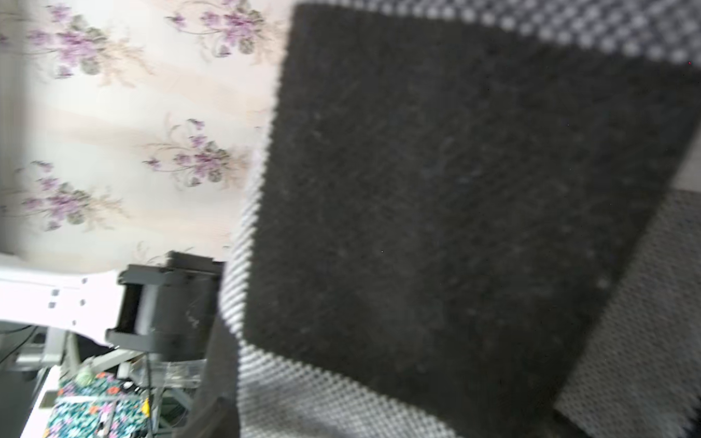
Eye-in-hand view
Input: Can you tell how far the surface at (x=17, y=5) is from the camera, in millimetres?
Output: 454 mm
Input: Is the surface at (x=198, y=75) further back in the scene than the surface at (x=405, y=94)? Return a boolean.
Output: true
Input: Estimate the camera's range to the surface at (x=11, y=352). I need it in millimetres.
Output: 679 mm
